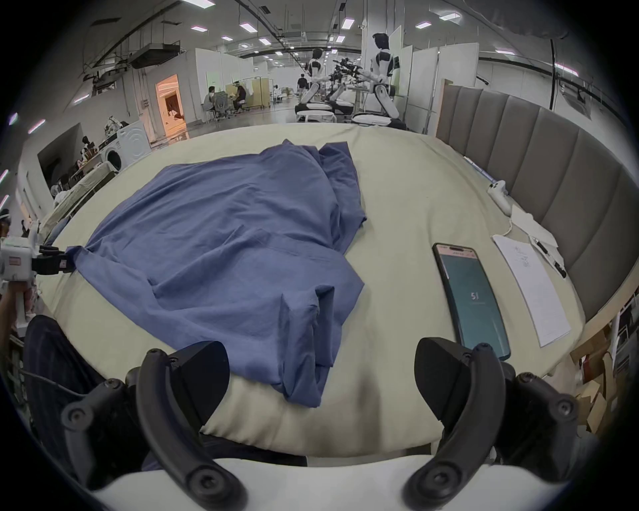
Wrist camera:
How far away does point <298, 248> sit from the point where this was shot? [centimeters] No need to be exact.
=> 21 centimeters
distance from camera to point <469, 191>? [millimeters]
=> 355 millimeters
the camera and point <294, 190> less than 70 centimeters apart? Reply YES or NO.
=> YES
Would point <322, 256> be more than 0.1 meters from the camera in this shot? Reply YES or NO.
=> YES
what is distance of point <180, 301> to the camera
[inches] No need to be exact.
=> 6 inches
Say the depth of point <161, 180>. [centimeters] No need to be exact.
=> 39 centimeters
